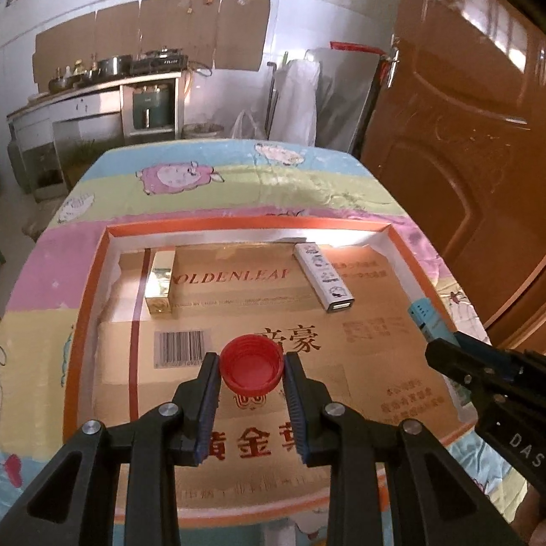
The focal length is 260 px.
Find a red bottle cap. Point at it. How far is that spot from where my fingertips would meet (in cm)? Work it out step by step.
Where the fingertips would meet: pixel (252, 360), depth ≈ 13.1 cm
Red bottle cap: pixel (252, 360), depth ≈ 11.9 cm
Ahead = object depth - fingertip depth = 11.9 - 13.1 = -1.2 cm
Right of the fingertips ≈ 0.0 cm
Down from the fingertips ≈ -0.3 cm
Total distance = √(ahead² + right² + down²) = √((-1.2)² + 0.0² + (-0.3)²) = 1.2 cm
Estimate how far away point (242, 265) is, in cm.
23.3
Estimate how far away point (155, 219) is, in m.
0.272
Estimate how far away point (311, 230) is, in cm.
25.1
